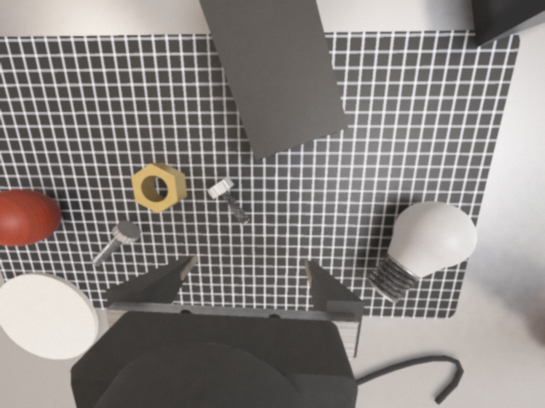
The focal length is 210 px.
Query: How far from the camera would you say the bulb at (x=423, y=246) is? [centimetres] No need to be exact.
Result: 13 cm
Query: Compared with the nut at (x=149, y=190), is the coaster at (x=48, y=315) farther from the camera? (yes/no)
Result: Yes
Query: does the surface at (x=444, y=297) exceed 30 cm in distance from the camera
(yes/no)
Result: No
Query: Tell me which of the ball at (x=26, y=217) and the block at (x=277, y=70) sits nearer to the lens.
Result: The block
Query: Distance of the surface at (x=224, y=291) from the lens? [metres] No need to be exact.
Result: 0.19 m
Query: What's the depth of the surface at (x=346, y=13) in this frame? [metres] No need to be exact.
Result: 0.14 m
